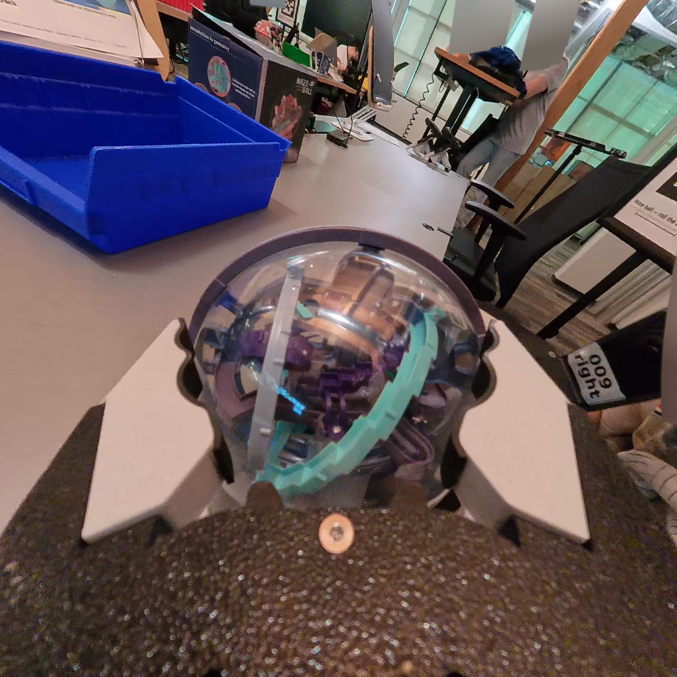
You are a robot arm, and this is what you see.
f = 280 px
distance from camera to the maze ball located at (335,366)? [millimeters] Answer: About 119 mm from the camera.
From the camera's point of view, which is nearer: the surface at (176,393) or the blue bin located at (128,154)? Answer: the surface at (176,393)
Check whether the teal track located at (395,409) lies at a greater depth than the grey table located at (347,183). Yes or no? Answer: no
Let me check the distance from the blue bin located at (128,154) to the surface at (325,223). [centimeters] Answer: Looks like 33.3 cm.
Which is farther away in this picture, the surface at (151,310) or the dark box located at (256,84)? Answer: The dark box located at (256,84) is deeper.
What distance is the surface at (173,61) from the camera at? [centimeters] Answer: I'd say 160.4 cm.
